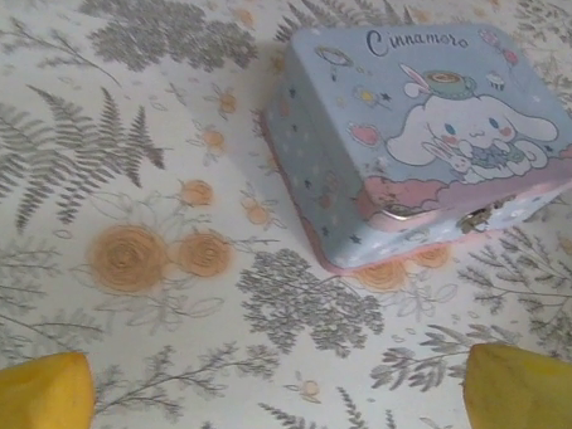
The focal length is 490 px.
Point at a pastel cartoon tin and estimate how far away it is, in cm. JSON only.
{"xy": [417, 136], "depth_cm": 26.4}
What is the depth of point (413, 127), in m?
0.266
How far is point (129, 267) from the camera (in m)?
0.258
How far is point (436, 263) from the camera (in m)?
0.316
